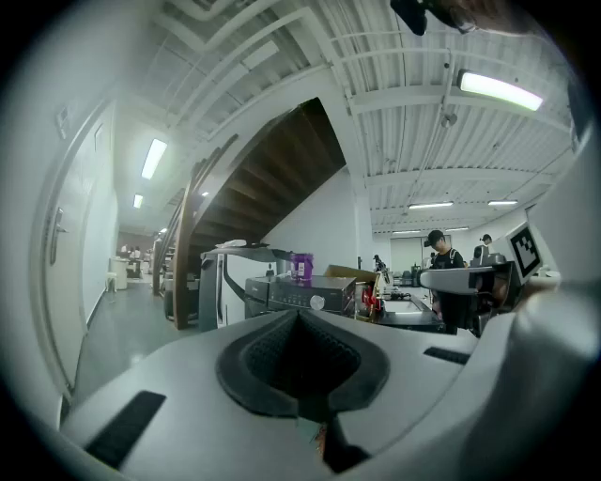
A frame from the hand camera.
What's the camera depth reading for the spot at <222, 163>? Round it. Don't use digits. -> one hundred fifty-eight centimetres
Tell me the distance between the spot at <292, 182> and the spot at <222, 163>. Round it. Don't use digits. -> ninety-nine centimetres
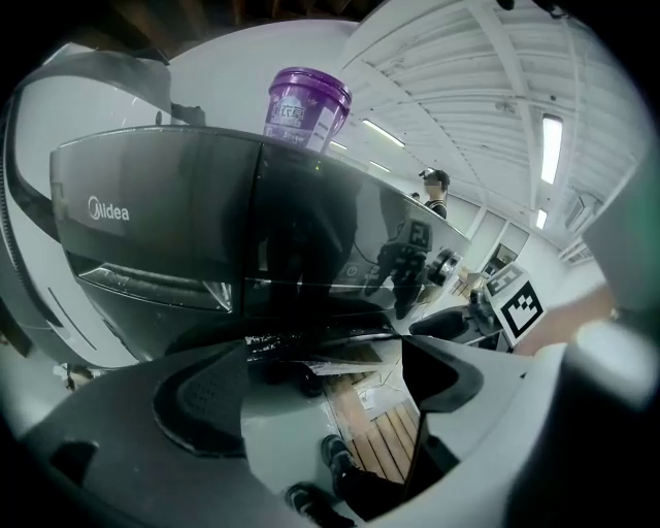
What's the camera depth reading for the spot at <418, 132>? Round it. Don't use digits. -> two hundred forty-three centimetres
Tell me the distance between the spot at <418, 132> and the spot at <433, 140>. Round it. Don't use digits. -> thirty-nine centimetres
